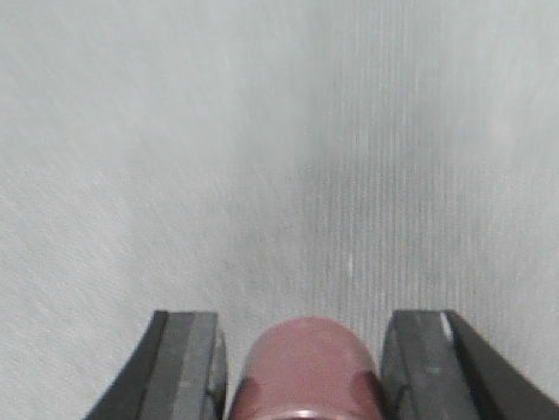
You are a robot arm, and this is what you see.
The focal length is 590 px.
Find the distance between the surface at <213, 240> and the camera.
8.8 inches
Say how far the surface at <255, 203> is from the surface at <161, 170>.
1.5 inches
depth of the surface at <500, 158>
8.8 inches
